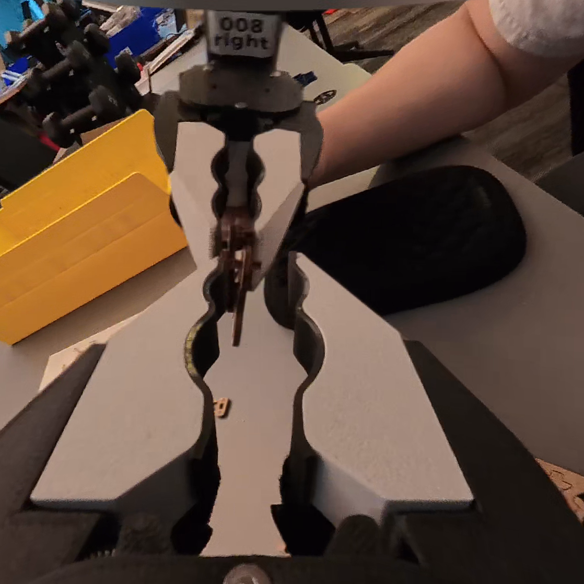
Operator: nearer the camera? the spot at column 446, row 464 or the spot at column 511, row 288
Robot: the spot at column 446, row 464
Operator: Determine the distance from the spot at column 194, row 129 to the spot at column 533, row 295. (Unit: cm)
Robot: 21.3cm
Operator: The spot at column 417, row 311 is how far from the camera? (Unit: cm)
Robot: 28.1cm
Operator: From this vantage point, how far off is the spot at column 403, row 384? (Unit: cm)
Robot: 8.5cm
